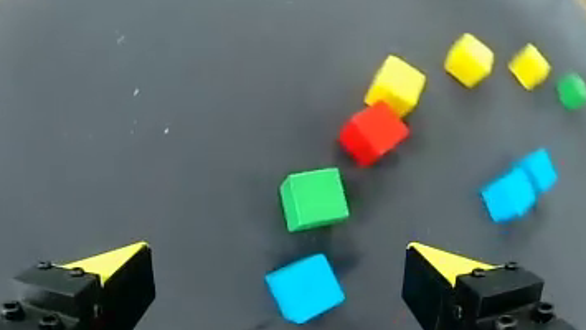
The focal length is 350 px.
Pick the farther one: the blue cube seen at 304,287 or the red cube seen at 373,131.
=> The red cube is the farther one.
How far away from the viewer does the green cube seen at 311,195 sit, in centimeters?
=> The camera is 18.8 centimetres from the green cube seen at 311,195.
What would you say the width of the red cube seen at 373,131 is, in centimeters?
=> Best guess: 3.8 centimetres.
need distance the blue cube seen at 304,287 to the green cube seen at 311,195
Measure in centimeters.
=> Roughly 5.0 centimetres.
